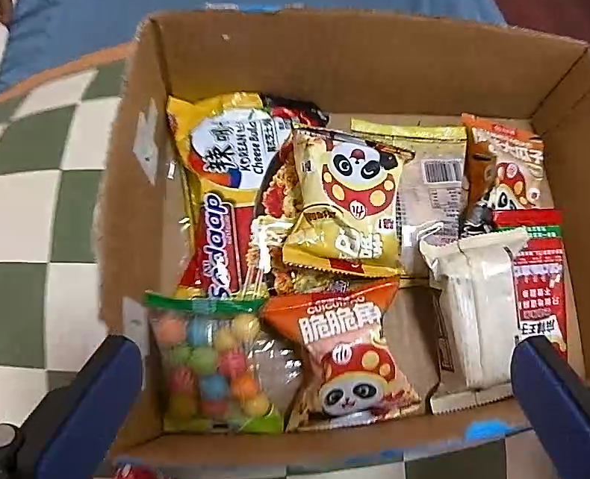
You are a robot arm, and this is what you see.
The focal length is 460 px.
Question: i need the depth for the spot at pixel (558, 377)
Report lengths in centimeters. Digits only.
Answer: 9.2

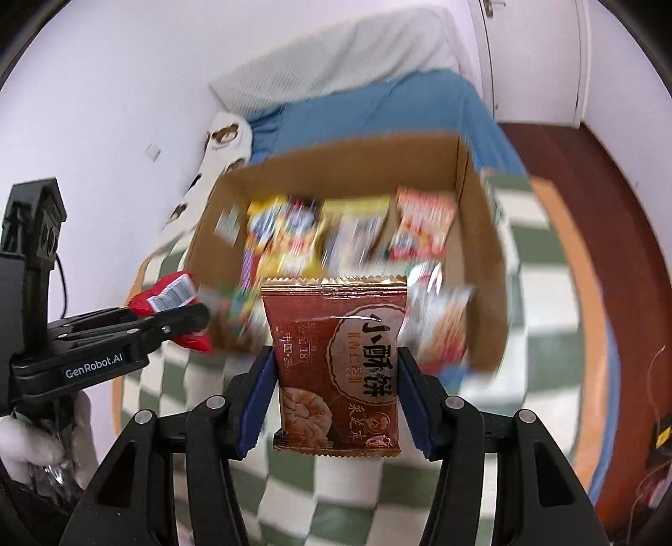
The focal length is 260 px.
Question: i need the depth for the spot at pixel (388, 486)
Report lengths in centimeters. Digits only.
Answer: 21.0

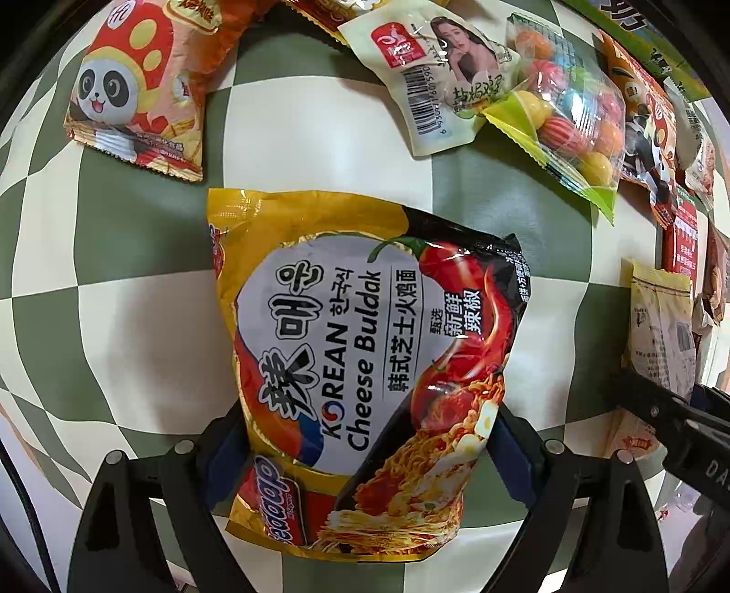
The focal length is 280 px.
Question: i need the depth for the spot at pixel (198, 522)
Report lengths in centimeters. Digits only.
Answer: 3.9

